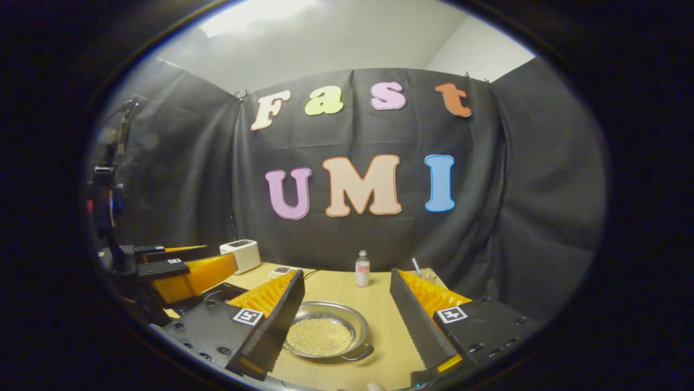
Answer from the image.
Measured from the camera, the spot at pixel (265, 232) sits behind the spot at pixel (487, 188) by 21.1 cm.
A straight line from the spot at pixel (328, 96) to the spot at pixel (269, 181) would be 65.4 cm long.
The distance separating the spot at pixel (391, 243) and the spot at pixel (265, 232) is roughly 71.2 cm.
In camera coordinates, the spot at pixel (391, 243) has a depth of 83.3 cm.
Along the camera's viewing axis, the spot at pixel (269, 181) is 90.8 cm out.
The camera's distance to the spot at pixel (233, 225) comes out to 95.1 cm.
